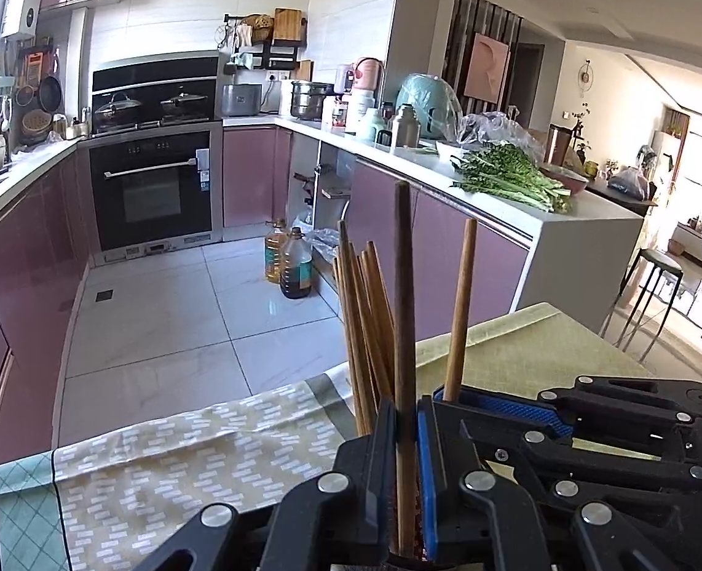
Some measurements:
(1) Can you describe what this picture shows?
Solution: A black gripper with blue pads reaches for wooden sticks above a cloth-covered table, with a kitchen of purple cabinets, an oven and a counter holding leafy greens behind it.
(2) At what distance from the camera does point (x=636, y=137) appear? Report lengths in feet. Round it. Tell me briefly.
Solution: Maybe 14 feet.
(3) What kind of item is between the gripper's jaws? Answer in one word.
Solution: Chopstick
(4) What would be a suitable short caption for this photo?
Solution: Robot gripper in a home kitchen
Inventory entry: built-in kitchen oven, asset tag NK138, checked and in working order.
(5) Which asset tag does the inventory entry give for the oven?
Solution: NK138
